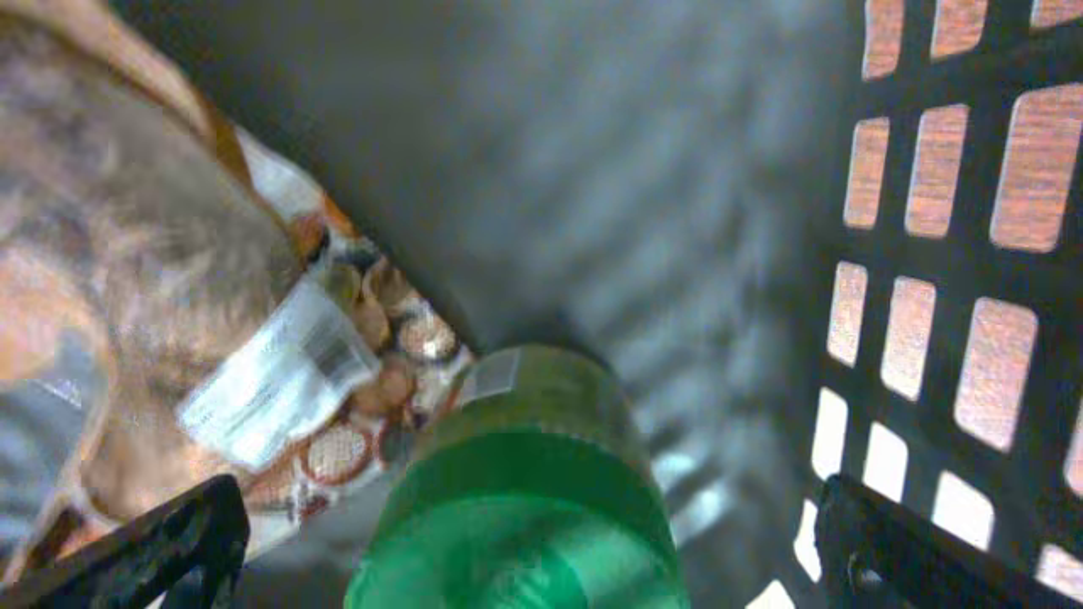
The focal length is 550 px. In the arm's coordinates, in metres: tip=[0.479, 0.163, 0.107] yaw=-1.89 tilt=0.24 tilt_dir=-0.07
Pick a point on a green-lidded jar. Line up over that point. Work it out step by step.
Green-lidded jar: pixel (516, 482)
Where the gripper would land: (535, 504)
Offset right in the picture ≈ -0.004 m
Offset up in the picture ≈ 0.005 m
Picture right, in the arm's axes = (cos(yaw), sin(yaw)) = (cos(-1.89), sin(-1.89)) = (-0.314, -0.949)
Picture up, in the arm's axes = (-sin(yaw), cos(yaw)) = (0.949, -0.314)
Move = offset right × picture right + offset up × picture up = -0.004 × (-0.314, -0.949) + 0.005 × (0.949, -0.314) = (0.006, 0.002) m
Goal = tip + move = (0.479, 0.163) + (0.006, 0.002) = (0.485, 0.165) m
Length of the move = √(0.006² + 0.002²) = 0.006 m
Lined up to begin with (within 0.02 m)? 0.006 < 0.02, so yes
